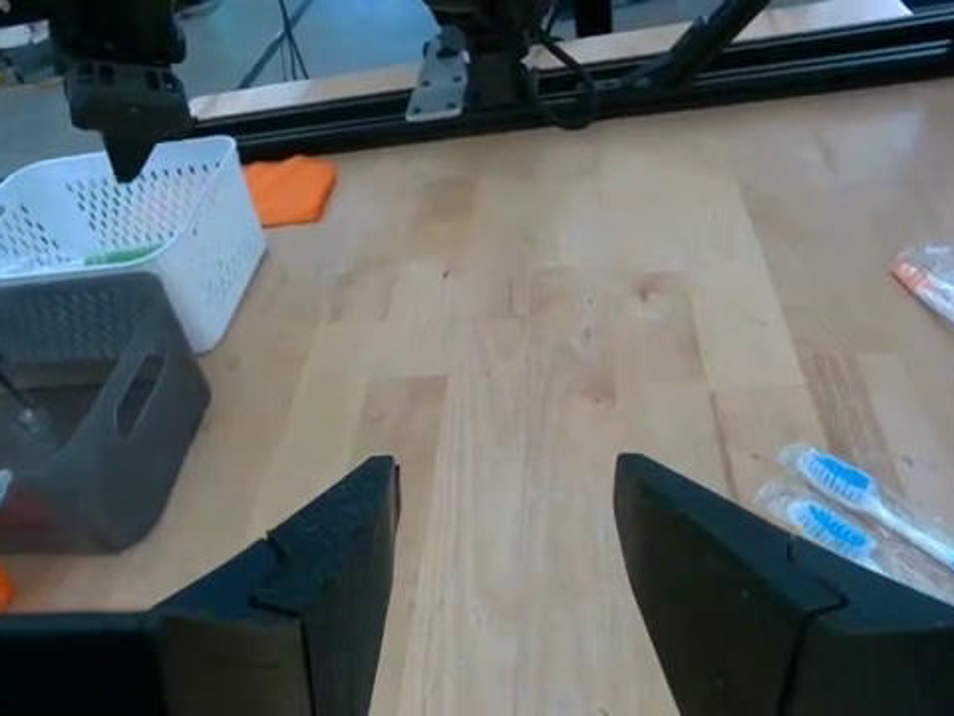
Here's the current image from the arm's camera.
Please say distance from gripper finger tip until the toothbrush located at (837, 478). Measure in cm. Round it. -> 24
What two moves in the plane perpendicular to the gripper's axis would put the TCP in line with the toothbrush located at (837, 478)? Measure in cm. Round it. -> right 16 / down 9
